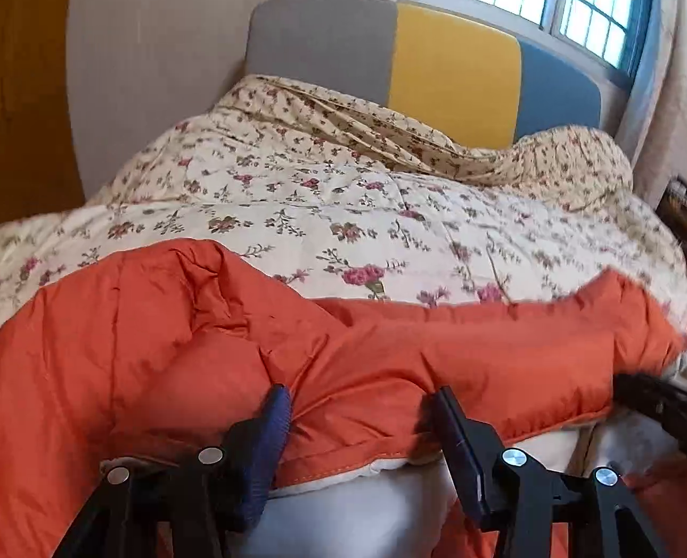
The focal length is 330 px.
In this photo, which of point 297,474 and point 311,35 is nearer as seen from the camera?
point 297,474

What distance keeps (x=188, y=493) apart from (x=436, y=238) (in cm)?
27.0

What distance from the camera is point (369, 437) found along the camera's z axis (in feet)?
0.33

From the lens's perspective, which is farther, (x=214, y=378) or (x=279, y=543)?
(x=214, y=378)

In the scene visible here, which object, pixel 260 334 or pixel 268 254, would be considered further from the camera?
pixel 268 254

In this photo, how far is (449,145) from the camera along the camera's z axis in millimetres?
733

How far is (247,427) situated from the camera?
0.278ft

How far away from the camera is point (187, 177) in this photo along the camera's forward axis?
1.358ft

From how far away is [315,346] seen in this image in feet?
0.44

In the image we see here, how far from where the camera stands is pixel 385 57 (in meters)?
0.71

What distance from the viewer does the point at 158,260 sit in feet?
0.49

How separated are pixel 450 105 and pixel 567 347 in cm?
82.0

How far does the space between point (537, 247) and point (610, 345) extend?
0.19 meters

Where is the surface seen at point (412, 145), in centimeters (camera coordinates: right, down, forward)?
(16.5, -33.5, 75.7)

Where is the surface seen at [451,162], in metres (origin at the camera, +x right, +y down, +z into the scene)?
(0.264, -0.297, 0.762)

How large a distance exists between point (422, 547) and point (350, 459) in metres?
0.04

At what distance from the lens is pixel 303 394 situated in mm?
116

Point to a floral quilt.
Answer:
(362,197)

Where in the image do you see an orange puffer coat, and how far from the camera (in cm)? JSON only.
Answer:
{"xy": [149, 358], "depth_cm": 12.1}
